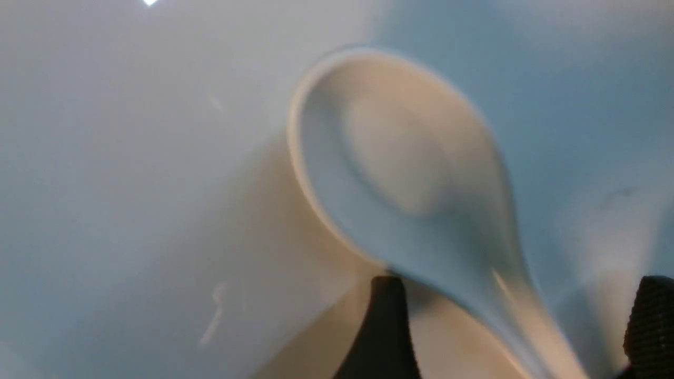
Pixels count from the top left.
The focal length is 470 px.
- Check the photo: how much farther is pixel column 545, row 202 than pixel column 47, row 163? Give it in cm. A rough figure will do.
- Close to 2 cm.
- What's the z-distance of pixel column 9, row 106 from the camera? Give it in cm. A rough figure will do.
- Its depth is about 10 cm.
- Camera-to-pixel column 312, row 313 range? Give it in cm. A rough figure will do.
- Maybe 11 cm.
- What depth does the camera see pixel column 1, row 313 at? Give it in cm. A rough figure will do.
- Depth: 10 cm.
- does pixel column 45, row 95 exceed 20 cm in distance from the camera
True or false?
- False
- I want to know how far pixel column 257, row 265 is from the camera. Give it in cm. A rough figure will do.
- I'd say 11 cm.
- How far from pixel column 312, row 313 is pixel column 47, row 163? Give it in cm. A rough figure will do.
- Somewhere around 7 cm.
